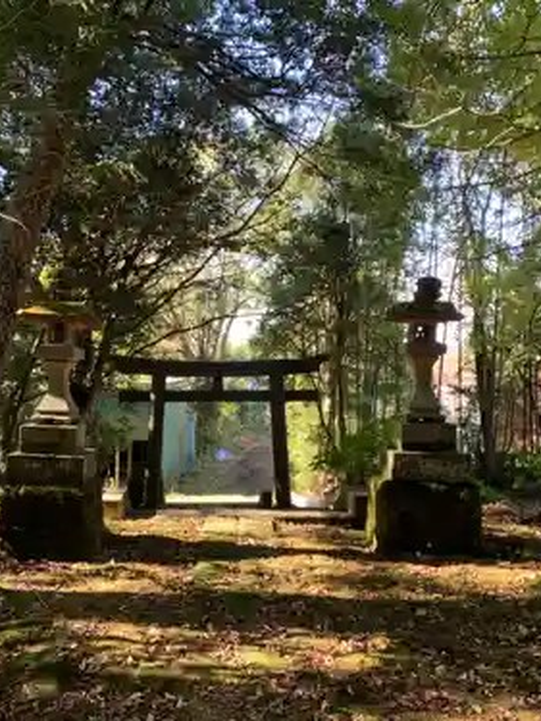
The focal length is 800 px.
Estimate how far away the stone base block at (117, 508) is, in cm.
875.0
